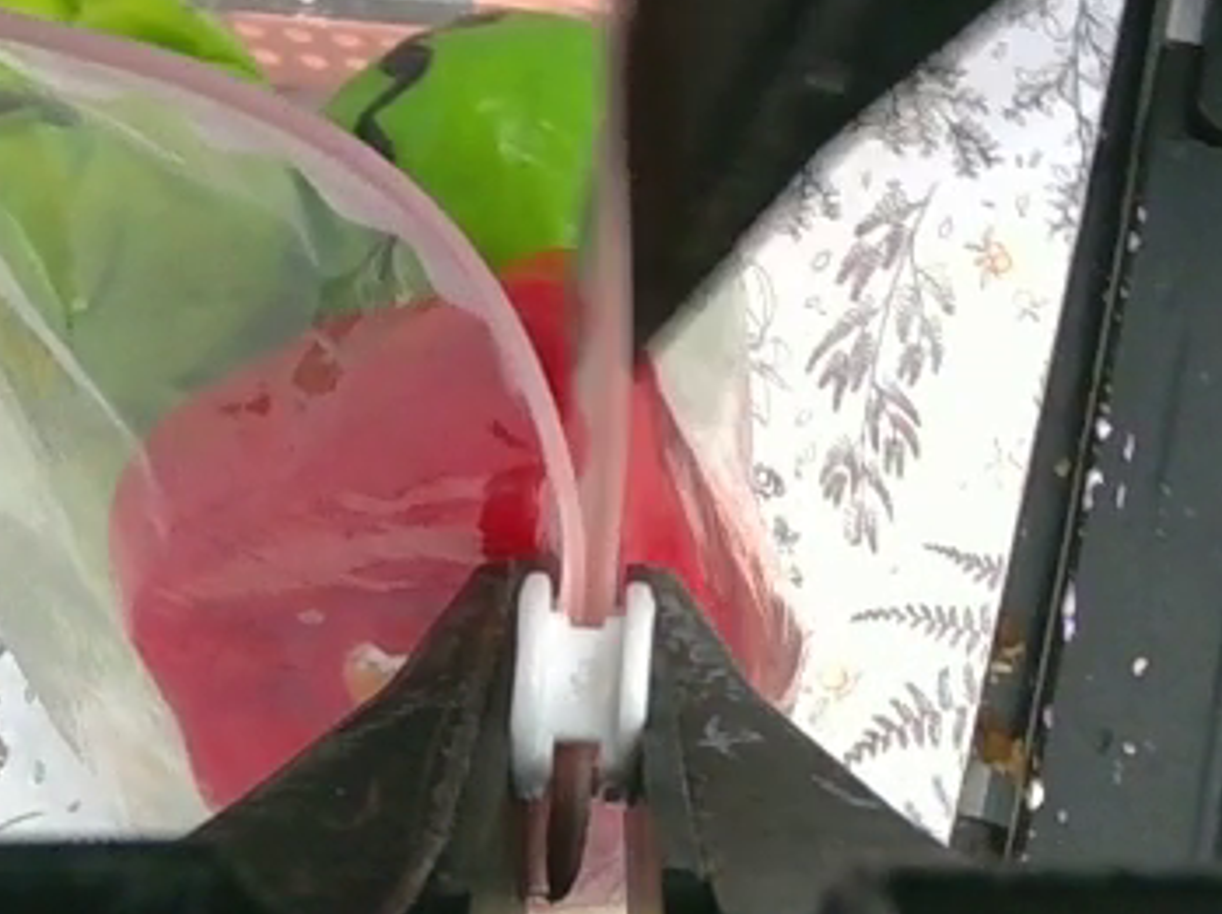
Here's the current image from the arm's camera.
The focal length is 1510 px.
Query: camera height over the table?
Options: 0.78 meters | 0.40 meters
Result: 0.40 meters
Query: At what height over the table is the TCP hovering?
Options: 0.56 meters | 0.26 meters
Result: 0.26 meters
